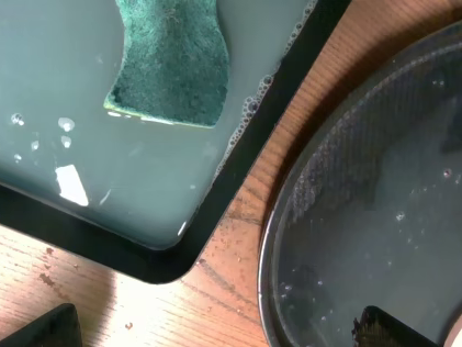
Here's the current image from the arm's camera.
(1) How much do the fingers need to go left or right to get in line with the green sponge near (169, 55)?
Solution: Probably 1.0 inches left.
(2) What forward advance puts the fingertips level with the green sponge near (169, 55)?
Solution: 5.0 inches from the fingertips.
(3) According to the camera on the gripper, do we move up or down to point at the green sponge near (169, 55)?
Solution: The gripper should go up.
